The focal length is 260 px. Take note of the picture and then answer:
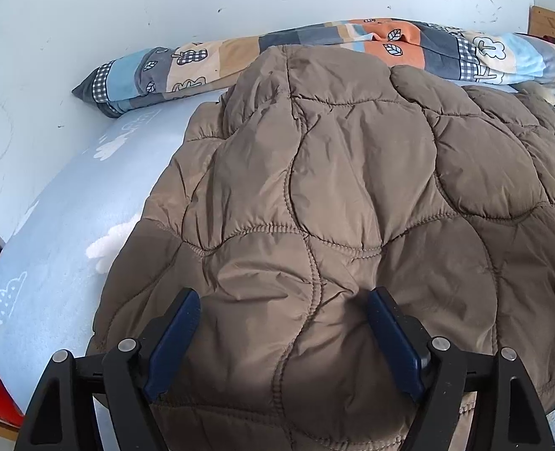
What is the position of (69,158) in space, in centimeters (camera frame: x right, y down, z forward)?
(-64.8, -20.5, 59.3)

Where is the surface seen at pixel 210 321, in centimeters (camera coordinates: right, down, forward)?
(-2.9, 4.2, 10.5)

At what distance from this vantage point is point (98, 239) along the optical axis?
1.127ft

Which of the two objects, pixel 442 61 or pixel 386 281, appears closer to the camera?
pixel 386 281

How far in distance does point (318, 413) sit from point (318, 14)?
1.198m

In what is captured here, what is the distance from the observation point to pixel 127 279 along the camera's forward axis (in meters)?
0.134

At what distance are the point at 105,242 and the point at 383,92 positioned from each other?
403 mm

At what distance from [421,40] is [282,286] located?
759mm

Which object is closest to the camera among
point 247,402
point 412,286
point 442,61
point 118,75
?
point 247,402

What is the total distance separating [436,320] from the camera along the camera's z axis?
0.093 m

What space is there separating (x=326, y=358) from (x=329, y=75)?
18.4 cm

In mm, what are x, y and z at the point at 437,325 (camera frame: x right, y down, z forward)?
(69, 44, 91)

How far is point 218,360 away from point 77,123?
2.946 ft

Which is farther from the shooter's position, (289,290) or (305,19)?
(305,19)

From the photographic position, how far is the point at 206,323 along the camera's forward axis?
10.5cm

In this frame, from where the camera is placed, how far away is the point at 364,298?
10.9cm

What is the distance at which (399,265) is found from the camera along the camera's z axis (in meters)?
0.116

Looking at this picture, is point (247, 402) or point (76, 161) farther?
point (76, 161)

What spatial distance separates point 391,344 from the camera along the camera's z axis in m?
0.079

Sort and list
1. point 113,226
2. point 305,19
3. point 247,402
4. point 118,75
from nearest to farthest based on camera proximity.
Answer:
1. point 247,402
2. point 113,226
3. point 118,75
4. point 305,19

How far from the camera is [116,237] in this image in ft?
1.109

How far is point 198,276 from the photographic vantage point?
0.124m

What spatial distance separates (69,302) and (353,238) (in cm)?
38.4
